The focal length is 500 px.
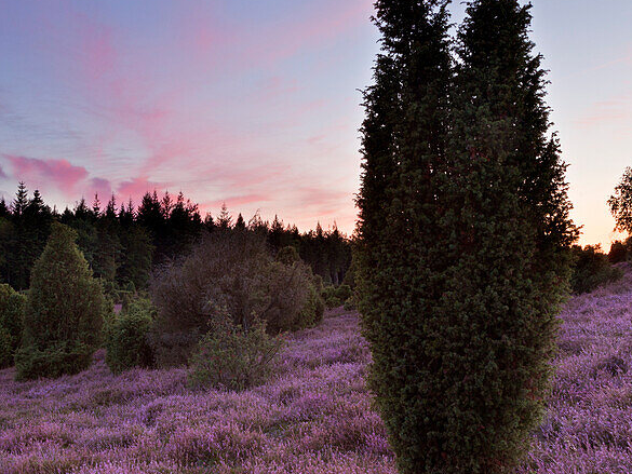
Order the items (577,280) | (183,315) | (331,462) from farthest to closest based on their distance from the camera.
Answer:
(577,280)
(183,315)
(331,462)

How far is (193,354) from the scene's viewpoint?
14036 millimetres

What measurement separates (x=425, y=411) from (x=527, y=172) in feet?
7.50

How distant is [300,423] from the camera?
825cm

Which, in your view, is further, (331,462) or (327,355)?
(327,355)

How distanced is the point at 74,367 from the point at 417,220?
20041 mm

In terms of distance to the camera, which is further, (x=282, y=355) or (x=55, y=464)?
(x=282, y=355)

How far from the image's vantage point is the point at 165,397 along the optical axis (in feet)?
39.4

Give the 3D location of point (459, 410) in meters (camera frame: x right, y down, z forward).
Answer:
(1.19, 1.48, 4.39)

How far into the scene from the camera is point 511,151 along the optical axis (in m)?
4.53

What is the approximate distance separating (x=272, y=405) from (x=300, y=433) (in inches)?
84.8

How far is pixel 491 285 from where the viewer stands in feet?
14.3

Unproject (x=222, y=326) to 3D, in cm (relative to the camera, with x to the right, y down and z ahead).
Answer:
(-282, 265, 1448)

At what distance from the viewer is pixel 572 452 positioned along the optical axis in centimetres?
569

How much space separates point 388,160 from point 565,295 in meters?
2.00

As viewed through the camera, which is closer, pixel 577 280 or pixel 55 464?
pixel 55 464

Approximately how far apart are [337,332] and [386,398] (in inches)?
762

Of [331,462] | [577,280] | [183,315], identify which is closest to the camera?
[331,462]

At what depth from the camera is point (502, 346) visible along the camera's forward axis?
4.45 metres

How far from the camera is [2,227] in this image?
7009cm

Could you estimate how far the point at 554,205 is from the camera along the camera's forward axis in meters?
4.67

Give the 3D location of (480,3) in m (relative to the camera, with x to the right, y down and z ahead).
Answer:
(1.46, -2.12, 4.75)

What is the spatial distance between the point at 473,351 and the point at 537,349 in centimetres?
62
